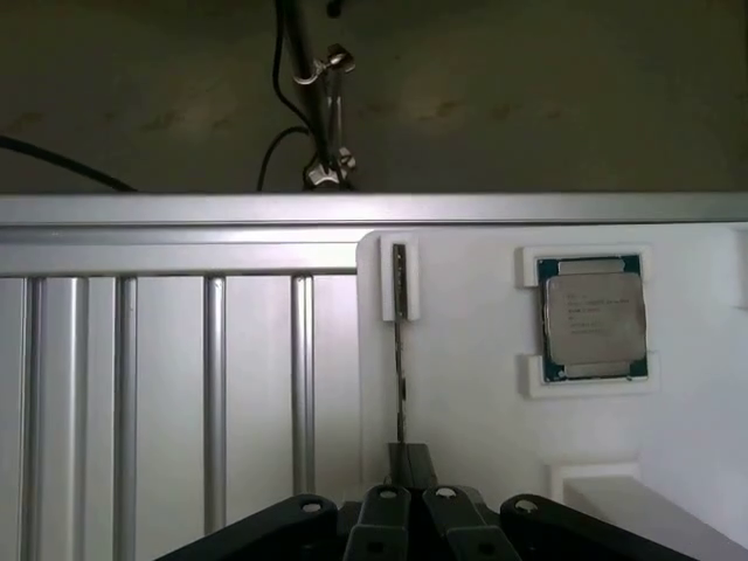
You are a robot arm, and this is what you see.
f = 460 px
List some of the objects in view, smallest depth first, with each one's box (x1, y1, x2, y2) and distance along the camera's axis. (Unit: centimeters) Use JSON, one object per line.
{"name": "computer CPU processor", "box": [538, 255, 647, 382], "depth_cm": 19.3}
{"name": "white plastic tray", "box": [358, 224, 748, 546], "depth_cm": 20.4}
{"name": "metal clamp", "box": [293, 43, 355, 85], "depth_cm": 40.3}
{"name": "metal clamp", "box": [306, 147, 356, 187], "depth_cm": 68.3}

